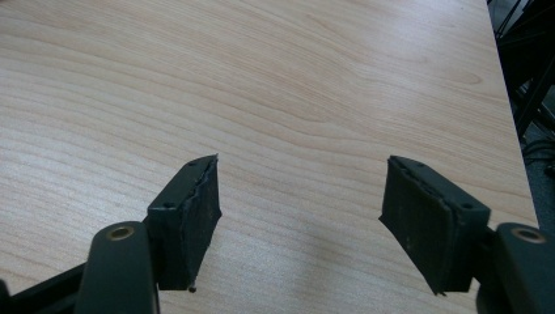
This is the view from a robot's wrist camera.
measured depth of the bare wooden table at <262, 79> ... 0.17 m
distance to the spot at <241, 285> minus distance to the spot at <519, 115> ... -0.84 m
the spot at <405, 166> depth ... 0.08 m
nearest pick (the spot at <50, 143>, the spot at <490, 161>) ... the spot at <50, 143>
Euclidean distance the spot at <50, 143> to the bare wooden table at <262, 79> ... 0.11 m
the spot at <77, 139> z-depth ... 0.13 m
